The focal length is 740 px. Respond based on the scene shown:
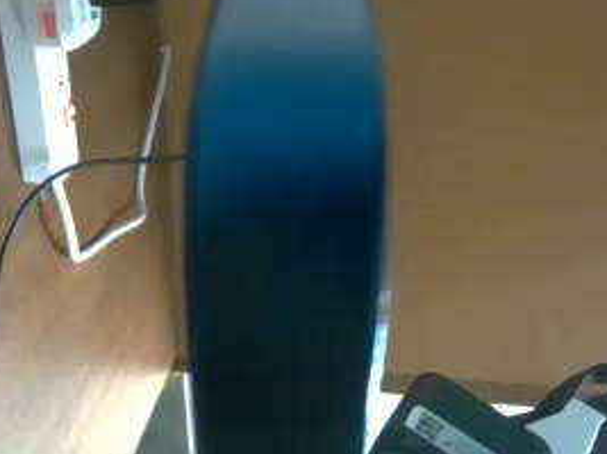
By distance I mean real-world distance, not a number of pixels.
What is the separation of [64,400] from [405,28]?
21.50 inches

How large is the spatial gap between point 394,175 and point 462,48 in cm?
16.8

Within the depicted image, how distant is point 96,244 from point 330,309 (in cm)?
67.1

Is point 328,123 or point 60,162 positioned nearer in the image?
point 328,123

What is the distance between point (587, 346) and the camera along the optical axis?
3.194 feet

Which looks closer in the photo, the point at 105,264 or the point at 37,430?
the point at 37,430

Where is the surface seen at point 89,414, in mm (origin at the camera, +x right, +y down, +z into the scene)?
(-206, 181, 698)

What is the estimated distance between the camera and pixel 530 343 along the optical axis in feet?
3.218

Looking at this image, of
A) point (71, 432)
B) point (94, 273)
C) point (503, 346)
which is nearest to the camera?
point (71, 432)

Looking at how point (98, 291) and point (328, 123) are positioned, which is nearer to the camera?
point (328, 123)

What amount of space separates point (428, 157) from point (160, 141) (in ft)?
1.069

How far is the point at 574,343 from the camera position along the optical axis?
975mm

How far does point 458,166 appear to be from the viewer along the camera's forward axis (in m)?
0.903

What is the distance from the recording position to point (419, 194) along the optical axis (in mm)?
921

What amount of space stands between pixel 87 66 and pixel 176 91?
24.5 centimetres

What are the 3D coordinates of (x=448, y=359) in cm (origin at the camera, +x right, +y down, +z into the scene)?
(19.6, 18.1, 99.5)

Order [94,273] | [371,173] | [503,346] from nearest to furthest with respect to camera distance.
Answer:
[371,173], [94,273], [503,346]

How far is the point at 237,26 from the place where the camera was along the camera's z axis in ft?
0.193

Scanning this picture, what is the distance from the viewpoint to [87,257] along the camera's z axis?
0.688 m

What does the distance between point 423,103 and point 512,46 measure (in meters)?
0.116

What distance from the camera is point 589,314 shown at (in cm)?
95.6

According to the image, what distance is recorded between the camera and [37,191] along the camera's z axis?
0.564 meters

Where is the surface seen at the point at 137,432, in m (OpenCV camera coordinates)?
(-0.194, 0.241, 0.849)
